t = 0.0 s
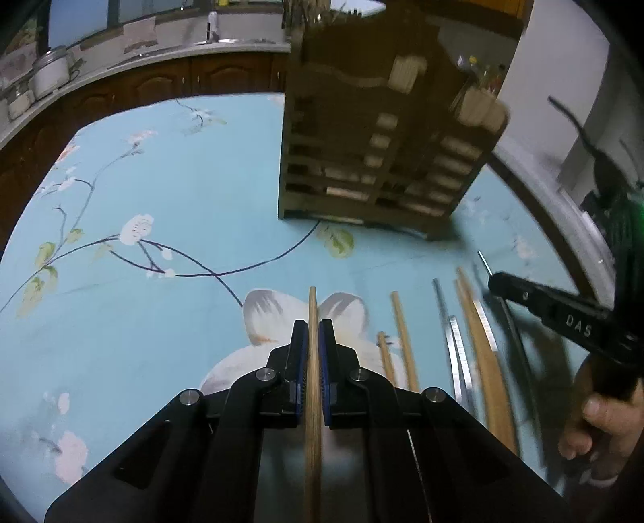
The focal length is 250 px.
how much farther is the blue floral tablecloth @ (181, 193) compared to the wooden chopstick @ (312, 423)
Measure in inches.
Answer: 3.6 inches.
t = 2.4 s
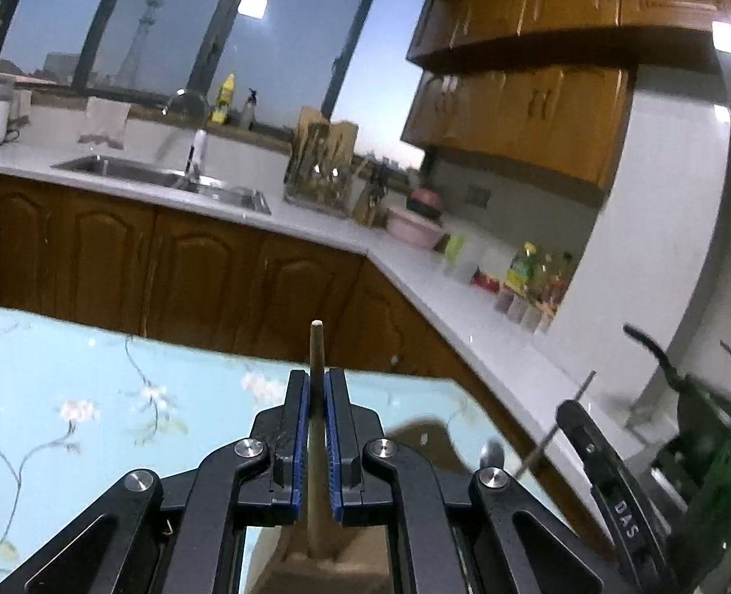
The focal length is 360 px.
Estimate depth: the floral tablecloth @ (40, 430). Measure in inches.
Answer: 8.6 inches.
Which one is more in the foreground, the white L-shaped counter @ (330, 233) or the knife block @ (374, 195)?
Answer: The white L-shaped counter.
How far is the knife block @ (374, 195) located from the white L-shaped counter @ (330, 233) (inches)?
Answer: 16.2 inches.
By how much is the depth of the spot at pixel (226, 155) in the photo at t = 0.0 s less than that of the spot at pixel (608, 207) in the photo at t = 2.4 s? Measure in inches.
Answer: 21.0 inches.
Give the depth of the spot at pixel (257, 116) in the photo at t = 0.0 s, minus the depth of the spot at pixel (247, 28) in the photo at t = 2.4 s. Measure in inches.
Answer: -40.7 inches.
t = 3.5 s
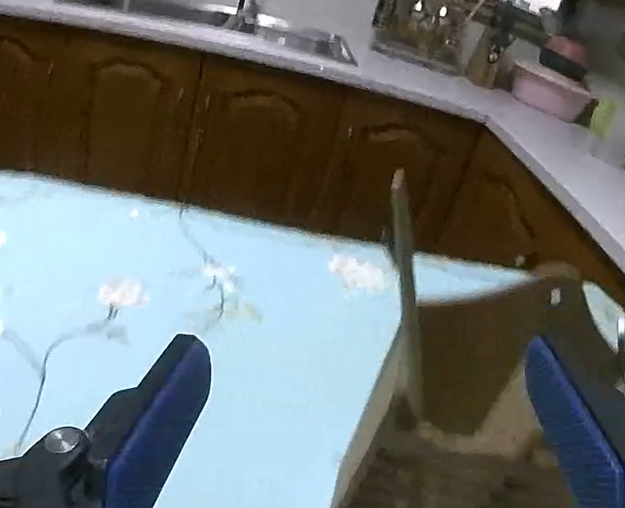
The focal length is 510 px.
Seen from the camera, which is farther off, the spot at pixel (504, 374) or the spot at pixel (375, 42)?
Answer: The spot at pixel (375, 42).
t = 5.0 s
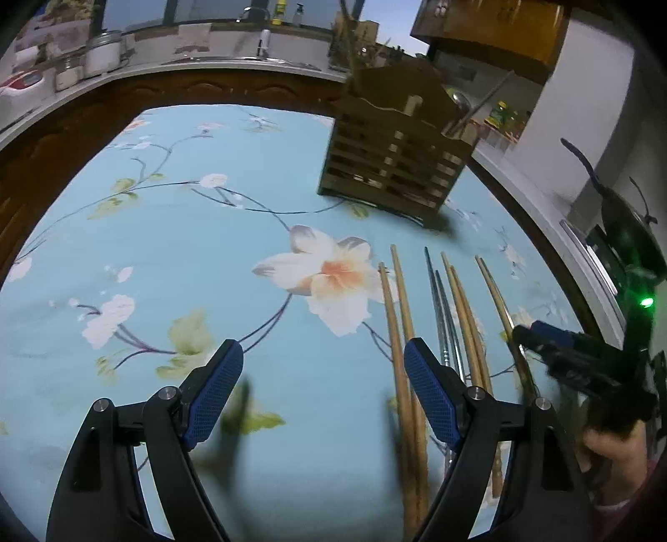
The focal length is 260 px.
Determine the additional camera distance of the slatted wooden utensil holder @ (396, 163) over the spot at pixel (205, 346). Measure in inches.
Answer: 3.9 inches.
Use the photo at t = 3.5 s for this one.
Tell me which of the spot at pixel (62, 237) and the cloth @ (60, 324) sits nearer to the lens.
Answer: The cloth @ (60, 324).
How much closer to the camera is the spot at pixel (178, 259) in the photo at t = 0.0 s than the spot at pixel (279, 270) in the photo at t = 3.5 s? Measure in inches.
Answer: 13.5 inches.
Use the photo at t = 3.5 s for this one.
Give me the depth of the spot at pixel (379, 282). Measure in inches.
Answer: 20.7 inches.
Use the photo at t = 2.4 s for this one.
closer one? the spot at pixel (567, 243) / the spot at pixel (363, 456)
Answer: The spot at pixel (363, 456).
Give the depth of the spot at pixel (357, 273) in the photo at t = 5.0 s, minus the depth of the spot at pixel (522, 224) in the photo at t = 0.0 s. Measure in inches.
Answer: -2.5 inches.
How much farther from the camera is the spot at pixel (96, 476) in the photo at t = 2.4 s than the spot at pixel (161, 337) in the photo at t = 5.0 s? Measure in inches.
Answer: 3.3 inches.
